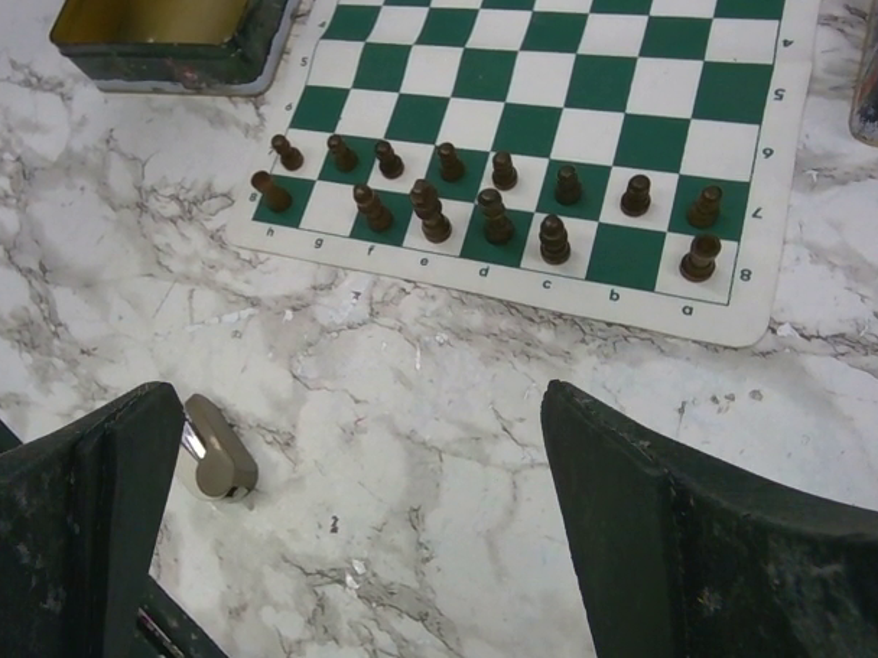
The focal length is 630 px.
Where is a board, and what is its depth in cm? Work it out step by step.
Pixel: (621, 72)
Edge pixels: (279, 77), (793, 159)
Apparent span = √((793 − 279)² + (159 − 77)²) = 520 px
Actual span ≈ 33.8 cm
Distance from the camera = focal length × actual span ÷ apparent span = 630 × 33.8 ÷ 520 = 41.0 cm
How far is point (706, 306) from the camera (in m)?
0.330
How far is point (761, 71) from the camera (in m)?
0.360
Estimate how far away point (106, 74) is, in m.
0.488
